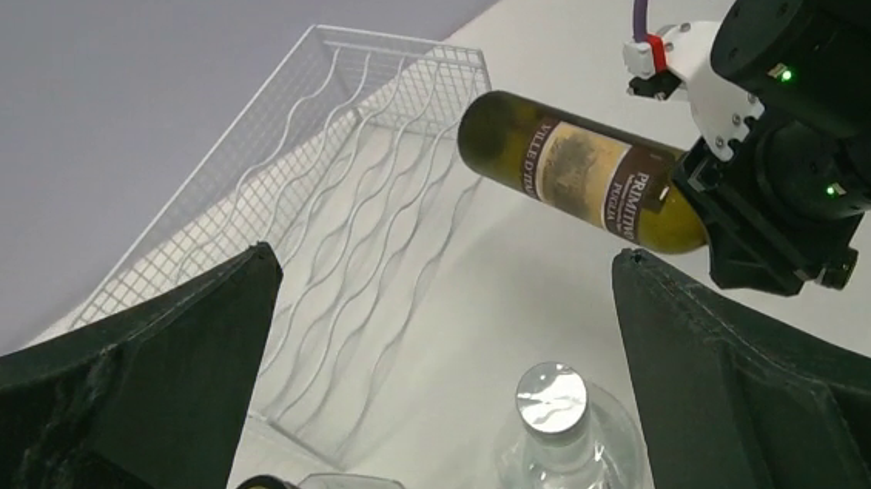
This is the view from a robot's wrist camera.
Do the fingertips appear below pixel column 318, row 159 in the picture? yes
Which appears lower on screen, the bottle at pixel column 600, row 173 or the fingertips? the fingertips
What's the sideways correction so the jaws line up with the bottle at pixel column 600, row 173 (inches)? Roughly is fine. 4 in to the right
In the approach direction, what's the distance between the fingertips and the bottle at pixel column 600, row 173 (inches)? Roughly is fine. around 7 in
